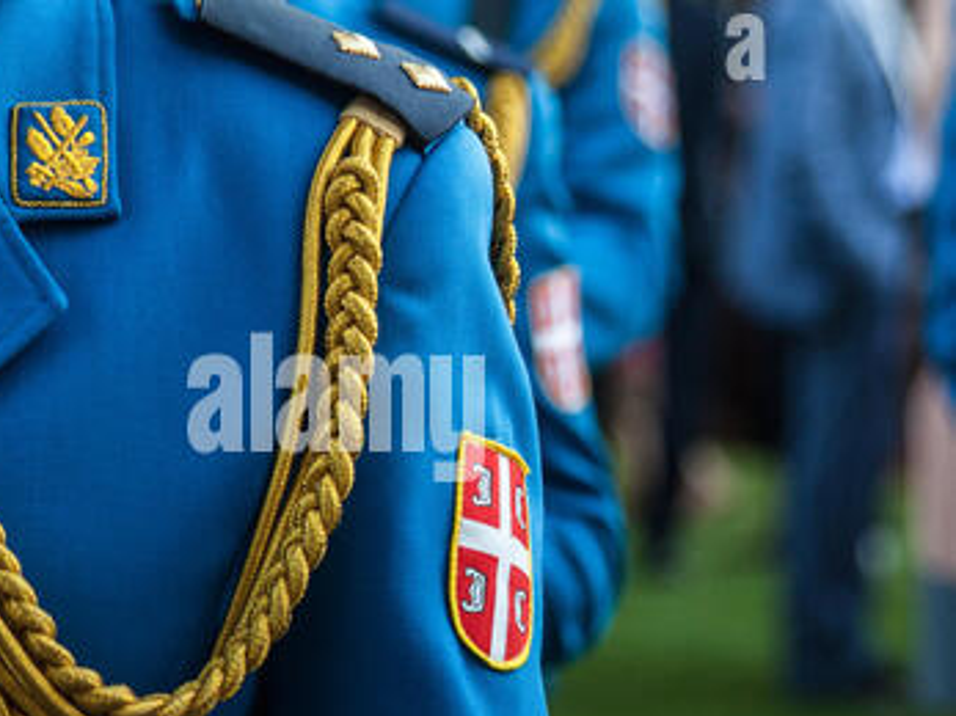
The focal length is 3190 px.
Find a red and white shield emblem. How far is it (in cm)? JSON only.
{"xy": [491, 554], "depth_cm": 121.5}
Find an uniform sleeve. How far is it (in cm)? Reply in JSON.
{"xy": [398, 552], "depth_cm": 118.9}
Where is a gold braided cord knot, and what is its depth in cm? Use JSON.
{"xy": [28, 643], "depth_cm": 118.6}
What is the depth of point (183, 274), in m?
1.215
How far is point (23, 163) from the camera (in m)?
1.227
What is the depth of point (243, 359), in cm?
121.0
